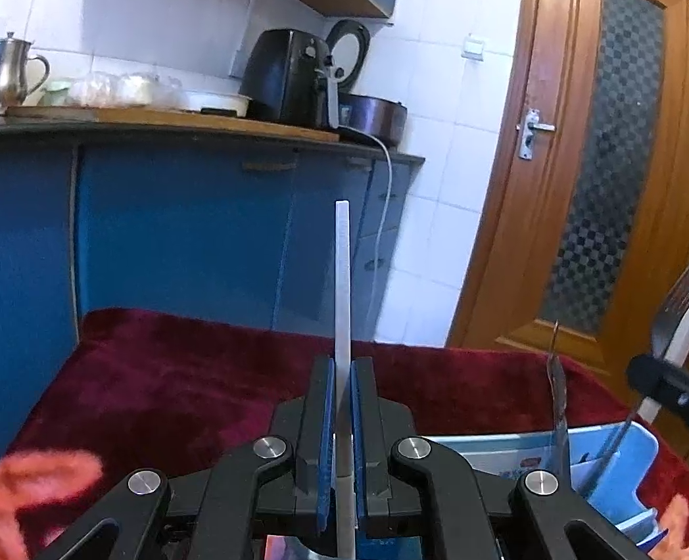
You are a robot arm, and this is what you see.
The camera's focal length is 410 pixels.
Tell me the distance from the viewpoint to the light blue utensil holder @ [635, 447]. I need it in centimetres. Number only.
16.9
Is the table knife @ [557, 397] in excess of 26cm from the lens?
no
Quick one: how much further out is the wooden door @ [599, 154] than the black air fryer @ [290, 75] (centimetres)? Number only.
18.0
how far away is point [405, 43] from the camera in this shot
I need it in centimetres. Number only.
134.6
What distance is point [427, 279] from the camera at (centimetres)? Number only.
153.8
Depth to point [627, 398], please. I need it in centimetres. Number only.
125.5
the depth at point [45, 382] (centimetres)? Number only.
40.7
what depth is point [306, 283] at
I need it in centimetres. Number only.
98.6
